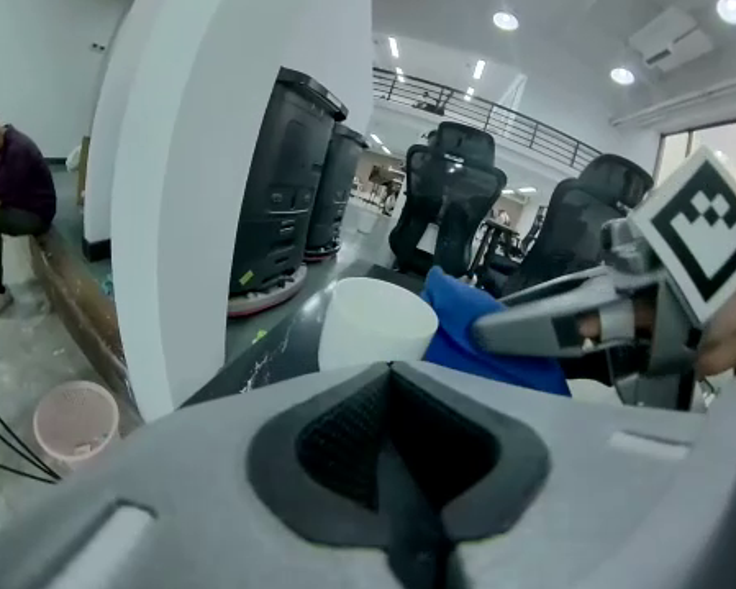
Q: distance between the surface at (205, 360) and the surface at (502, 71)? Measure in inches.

roughly 279.5 inches

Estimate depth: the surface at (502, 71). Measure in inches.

roughly 148.7 inches

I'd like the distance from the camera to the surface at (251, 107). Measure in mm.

roughly 436 millimetres

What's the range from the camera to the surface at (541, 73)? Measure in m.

roughly 3.405 metres

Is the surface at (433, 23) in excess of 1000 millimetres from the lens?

yes

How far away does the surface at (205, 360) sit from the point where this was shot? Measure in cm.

roughly 70.0 centimetres

